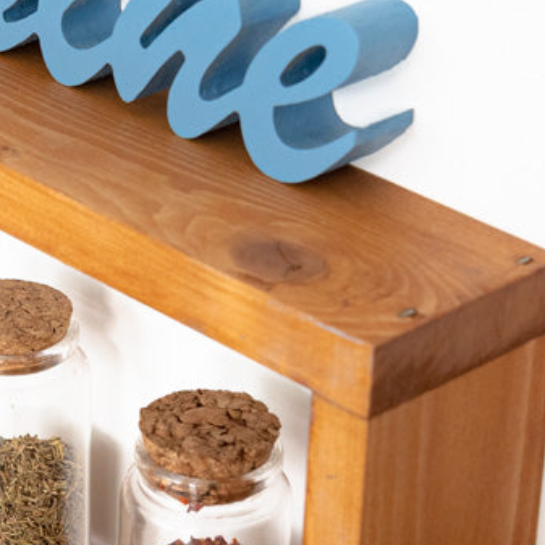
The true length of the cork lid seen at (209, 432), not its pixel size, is 0.039 m.
